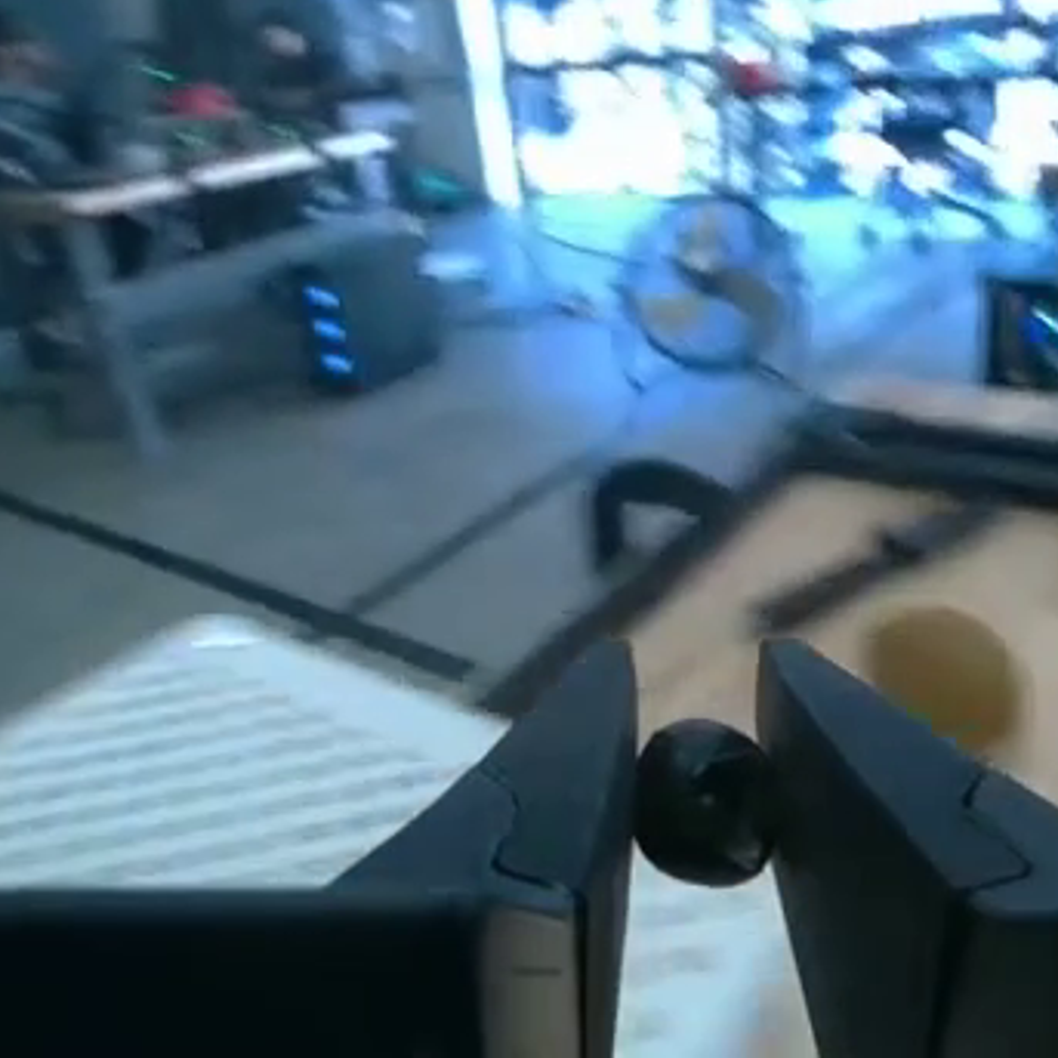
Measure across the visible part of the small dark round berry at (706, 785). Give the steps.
True span: about 1.5 cm
Endpoints: (706, 720), (706, 883)
Apparent span = 883 - 720 = 163 px
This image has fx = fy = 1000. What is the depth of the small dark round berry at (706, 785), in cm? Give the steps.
Distance = focal length * true span / apparent span = 1000 * 1.5 / 163 = 9.2 cm
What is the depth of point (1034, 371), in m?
2.359
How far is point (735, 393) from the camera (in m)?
3.444
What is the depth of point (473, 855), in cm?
6.1
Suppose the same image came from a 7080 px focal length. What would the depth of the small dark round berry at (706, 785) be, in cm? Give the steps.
Distance = focal length * true span / apparent span = 7080 * 1.5 / 163 = 65.2 cm
